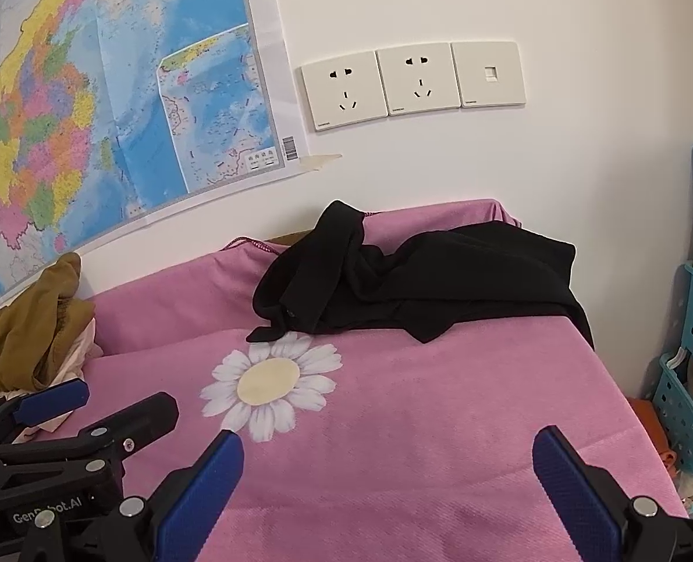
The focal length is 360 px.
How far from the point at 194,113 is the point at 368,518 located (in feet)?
1.473

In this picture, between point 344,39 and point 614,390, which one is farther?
point 344,39

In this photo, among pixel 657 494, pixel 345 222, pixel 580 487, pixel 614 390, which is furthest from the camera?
pixel 345 222

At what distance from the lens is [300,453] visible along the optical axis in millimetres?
228

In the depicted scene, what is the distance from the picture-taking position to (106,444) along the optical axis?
0.314 ft

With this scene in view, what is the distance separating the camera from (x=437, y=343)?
296 millimetres

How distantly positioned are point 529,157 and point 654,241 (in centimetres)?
28.1

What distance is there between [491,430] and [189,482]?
19.1cm

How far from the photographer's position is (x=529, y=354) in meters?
0.253

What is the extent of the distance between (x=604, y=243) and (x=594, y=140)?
15.8 centimetres

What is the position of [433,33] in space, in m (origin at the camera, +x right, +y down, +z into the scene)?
(0.088, -0.289, 0.329)

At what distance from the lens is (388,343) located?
0.313m

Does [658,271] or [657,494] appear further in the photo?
[658,271]

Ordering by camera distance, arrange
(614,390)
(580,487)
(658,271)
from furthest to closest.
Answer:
(658,271) > (614,390) > (580,487)

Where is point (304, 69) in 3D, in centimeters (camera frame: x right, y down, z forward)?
(-5.3, -24.2, 35.3)

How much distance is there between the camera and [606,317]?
488 mm

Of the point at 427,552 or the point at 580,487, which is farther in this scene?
the point at 427,552

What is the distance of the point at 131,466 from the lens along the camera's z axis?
24.4cm

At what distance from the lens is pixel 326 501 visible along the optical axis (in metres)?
0.187

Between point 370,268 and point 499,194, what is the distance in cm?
20.7

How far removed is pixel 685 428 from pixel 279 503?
0.722m

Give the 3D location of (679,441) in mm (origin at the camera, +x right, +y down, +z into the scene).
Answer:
(644, 287, 409)

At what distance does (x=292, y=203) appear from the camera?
43.2 centimetres
